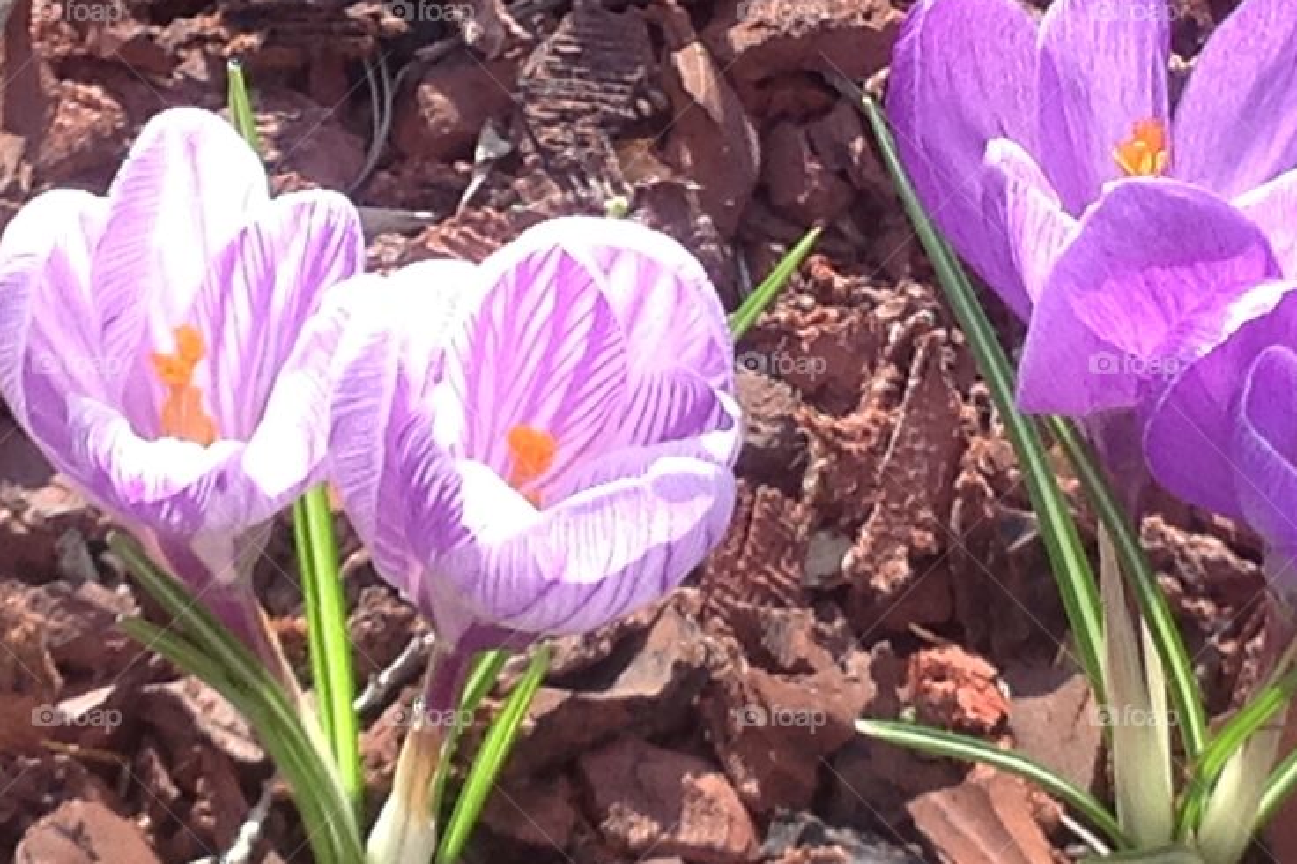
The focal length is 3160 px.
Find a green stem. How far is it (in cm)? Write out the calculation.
Position in the image: (316, 563)
Endpoints: (237, 60), (358, 817)
Apparent span = √((358 − 237)² + (817 − 60)²) = 767 px
Real span ≈ 8.3 cm
Distance = focal length × real span / apparent span = 3160 × 8.3 / 767 = 34.2 cm
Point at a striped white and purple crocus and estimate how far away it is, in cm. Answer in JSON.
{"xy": [526, 455], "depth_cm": 31.6}
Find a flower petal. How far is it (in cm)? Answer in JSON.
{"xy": [966, 117], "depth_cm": 34.2}
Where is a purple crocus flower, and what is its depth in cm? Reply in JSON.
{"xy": [1137, 159], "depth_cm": 34.3}
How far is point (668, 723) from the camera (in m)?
0.363
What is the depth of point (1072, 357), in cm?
32.6
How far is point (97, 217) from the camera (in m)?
0.320
